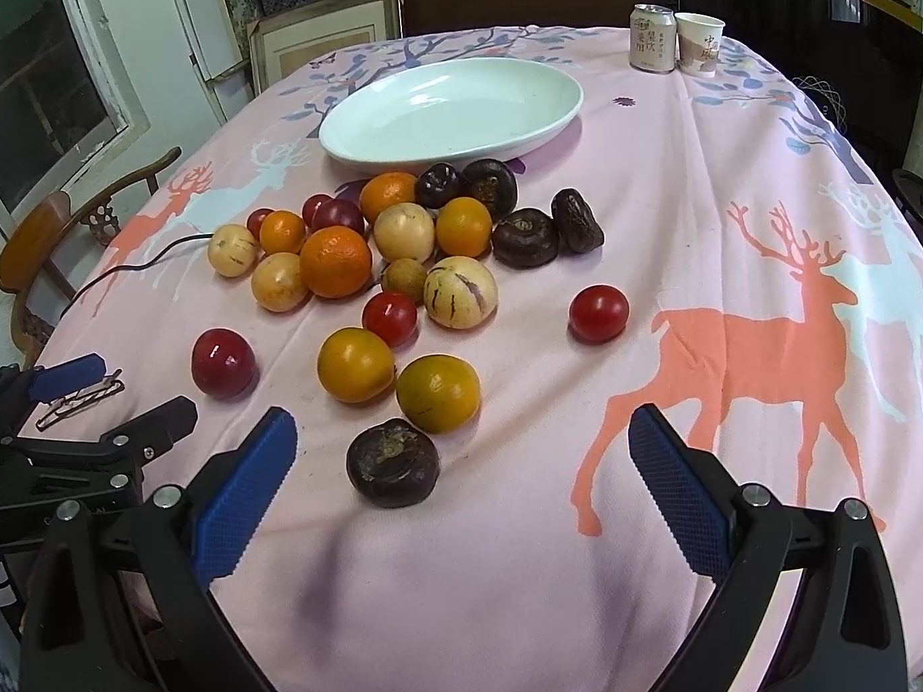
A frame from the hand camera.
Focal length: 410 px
Query: is the lone red fruit at 598,311 less than 3 in across
Answer yes or no.
Result: yes
Query: Say whether the lone red fruit at 598,311 appears up or down from the dark wrinkly fruit at 394,463 in the image.
Result: up
Query: Is the lone red fruit at 598,311 to the right of the dark wrinkly fruit at 394,463 or to the left of it, in the image?
Result: right
